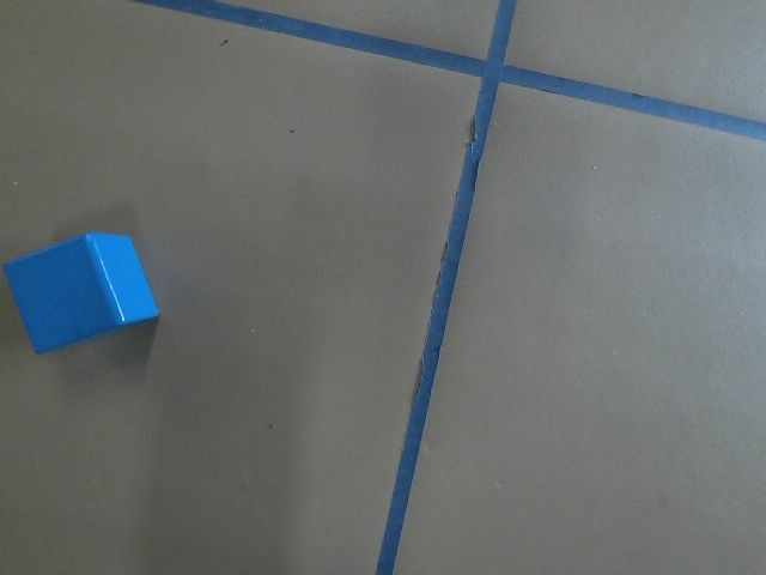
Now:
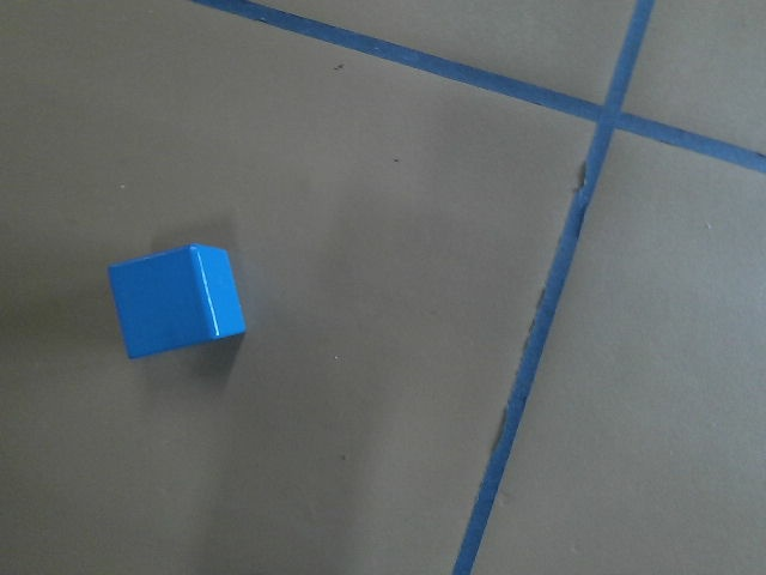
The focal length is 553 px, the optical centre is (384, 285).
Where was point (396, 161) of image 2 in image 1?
[291, 131]
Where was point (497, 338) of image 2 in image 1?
[407, 295]
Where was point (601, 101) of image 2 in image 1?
[484, 56]
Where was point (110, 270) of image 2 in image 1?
[5, 266]
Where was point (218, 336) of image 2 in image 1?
[124, 322]
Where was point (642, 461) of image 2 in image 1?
[552, 395]
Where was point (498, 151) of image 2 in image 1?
[390, 113]
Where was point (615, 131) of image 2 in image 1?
[500, 84]
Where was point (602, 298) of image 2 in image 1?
[502, 246]
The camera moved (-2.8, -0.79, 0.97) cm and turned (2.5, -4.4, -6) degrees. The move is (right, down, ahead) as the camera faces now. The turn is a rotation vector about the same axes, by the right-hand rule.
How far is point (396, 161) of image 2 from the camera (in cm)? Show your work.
In image 1: (291, 131)
Lens distortion: small
Corrected for the turn = (291, 131) rotated by (-2.5, 4.4, 6) degrees = (350, 151)
Disparity in x = 350 - 396 = -46 px
Pixels from centre = 350 - 384 = -34 px
Depth = (focal length * move right - pixels from centre * move ahead) / disparity = (553 * (-2.8) - (-34) * 0.97) / (-46) = (-1548.4 - (-32.98)) / (-46) = -1515.42 / (-46) = 32.9 cm
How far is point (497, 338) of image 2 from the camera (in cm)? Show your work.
In image 1: (407, 295)
Lens distortion: small
Corrected for the turn = (407, 295) rotated by (-2.5, 4.4, 6) degrees = (447, 324)
Disparity in x = 447 - 497 = -50 px
Pixels from centre = 447 - 384 = 63 px
Depth = (focal length * move right - pixels from centre * move ahead) / disparity = (553 * (-2.8) - 63 * 0.97) / (-50) = (-1548.4 - 61.11) / (-50) = -1609.51 / (-50) = 32.2 cm
